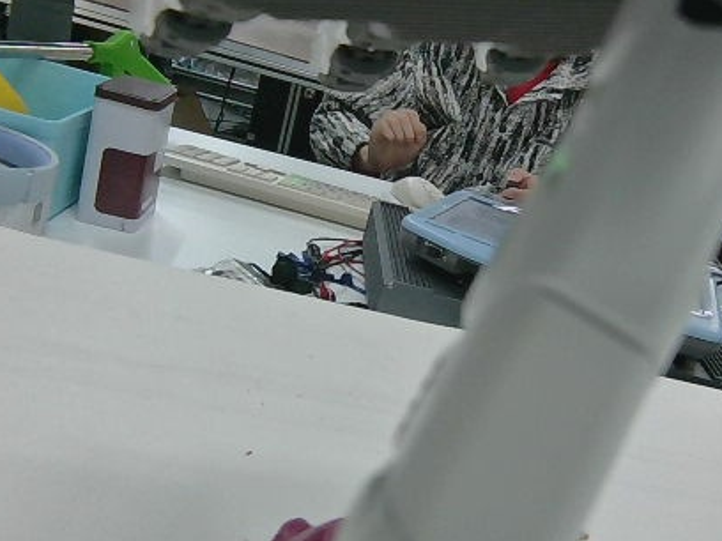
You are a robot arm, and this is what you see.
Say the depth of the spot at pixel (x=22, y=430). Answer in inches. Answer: About 14.5 in.
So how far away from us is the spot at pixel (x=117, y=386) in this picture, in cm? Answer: The camera is 41.5 cm from the spot at pixel (x=117, y=386).
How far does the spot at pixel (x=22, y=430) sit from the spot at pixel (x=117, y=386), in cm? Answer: Around 5.5 cm.
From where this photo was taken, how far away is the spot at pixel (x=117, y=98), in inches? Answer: About 30.3 in from the camera.
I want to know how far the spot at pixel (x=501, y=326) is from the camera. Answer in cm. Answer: Its depth is about 6.6 cm.
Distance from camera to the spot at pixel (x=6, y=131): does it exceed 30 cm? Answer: yes
